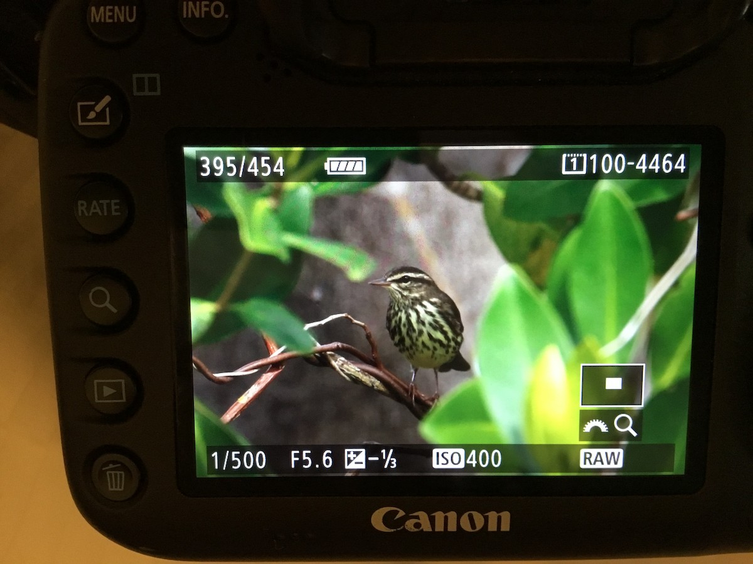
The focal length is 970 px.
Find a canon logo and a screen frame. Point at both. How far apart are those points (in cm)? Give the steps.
Canon logo: at (439, 520), depth ≈ 12.1 cm
Screen frame: at (430, 480), depth ≈ 12.1 cm
Difference across the image ≈ 0.5 cm
Depth difference = 12.1 − 12.1 = 0.0 cm
Total distance = √(difference across the image² + depth difference²) = √(0.5² + 0.0²) = 0.5 cm
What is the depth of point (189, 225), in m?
0.116
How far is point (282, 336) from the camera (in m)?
0.118
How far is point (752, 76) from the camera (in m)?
0.114
